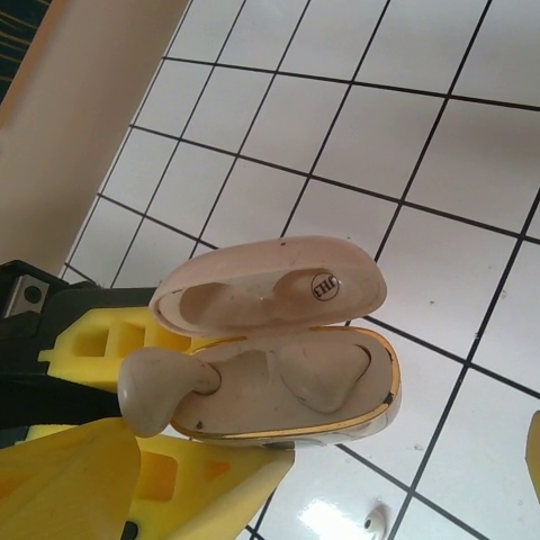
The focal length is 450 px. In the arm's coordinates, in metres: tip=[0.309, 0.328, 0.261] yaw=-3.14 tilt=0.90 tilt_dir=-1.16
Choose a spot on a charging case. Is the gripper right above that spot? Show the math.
Charging case: at (305, 381)
Where the gripper would land: (337, 438)
Offset right in the picture ≈ -0.006 m
Offset up in the picture ≈ 0.012 m
Picture right, in the arm's axes = (cos(yaw), sin(yaw)) = (cos(-3.14), sin(-3.14)) = (-1.000, -0.002)
Picture up, in the arm's axes = (-sin(yaw), cos(yaw)) = (0.002, -1.000)
Move = offset right × picture right + offset up × picture up = -0.006 × (-1.000, -0.002) + 0.012 × (0.002, -1.000) = (0.006, -0.012) m
Goal = tip + move = (0.309, 0.328) + (0.006, -0.012) = (0.315, 0.316) m
Distance to move = √(0.006² + (-0.012)²) = 0.013 m
Lined up (within 0.02 m)? 0.013 < 0.02, so yes
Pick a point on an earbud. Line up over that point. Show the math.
Earbud: at (158, 377)
Where the gripper would land: (337, 438)
Offset right in the picture ≈ -0.028 m
Offset up in the picture ≈ 0.012 m
Picture right, in the arm's axes = (cos(yaw), sin(yaw)) = (cos(-3.14), sin(-3.14)) = (-1.000, -0.002)
Picture up, in the arm's axes = (-sin(yaw), cos(yaw)) = (0.002, -1.000)
Move = offset right × picture right + offset up × picture up = -0.028 × (-1.000, -0.002) + 0.012 × (0.002, -1.000) = (0.028, -0.012) m
Goal = tip + move = (0.309, 0.328) + (0.028, -0.012) = (0.337, 0.316) m
Distance to move = √(0.028² + (-0.012)²) = 0.030 m
Lined up already (within 0.02 m)? 0.030 ≥ 0.02, so no
